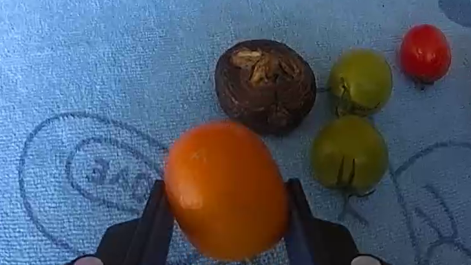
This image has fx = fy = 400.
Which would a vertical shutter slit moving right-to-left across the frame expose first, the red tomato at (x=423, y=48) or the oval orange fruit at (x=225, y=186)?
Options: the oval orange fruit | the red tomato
the red tomato
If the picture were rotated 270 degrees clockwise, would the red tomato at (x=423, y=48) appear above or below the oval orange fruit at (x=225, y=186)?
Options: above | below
above
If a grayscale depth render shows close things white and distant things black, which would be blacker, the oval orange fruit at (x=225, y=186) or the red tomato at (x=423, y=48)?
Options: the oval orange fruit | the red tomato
the red tomato
